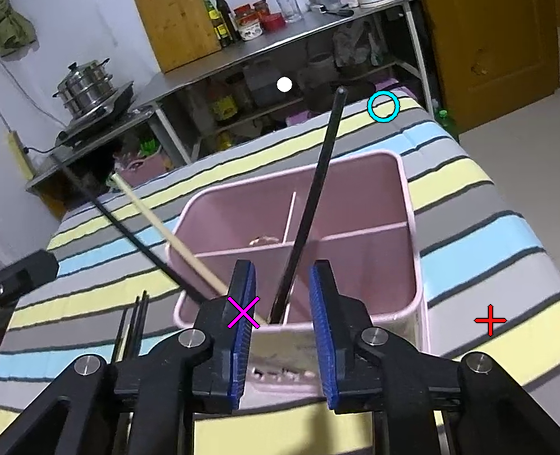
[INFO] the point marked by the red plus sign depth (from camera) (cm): 22
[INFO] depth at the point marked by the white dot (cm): 147
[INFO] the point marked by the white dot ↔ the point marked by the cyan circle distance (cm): 107
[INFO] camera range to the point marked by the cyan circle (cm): 51
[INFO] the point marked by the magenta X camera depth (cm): 10
